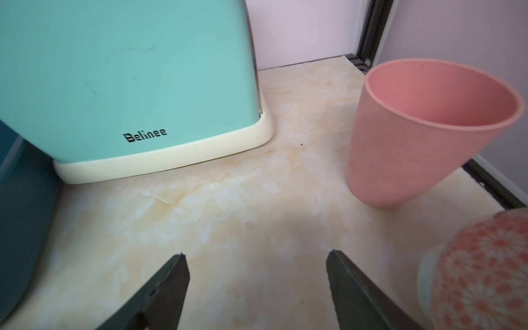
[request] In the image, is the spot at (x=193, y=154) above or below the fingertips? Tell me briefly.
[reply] In the image, the spot at (x=193, y=154) is above the fingertips.
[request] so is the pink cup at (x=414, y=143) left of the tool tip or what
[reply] No.
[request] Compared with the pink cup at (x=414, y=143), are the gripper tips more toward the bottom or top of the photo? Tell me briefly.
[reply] The gripper tips are nearer the bottom of the photo than the pink cup at (x=414, y=143).
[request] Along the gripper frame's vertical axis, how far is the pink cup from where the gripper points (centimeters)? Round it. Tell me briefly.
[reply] Just 4 centimetres up.
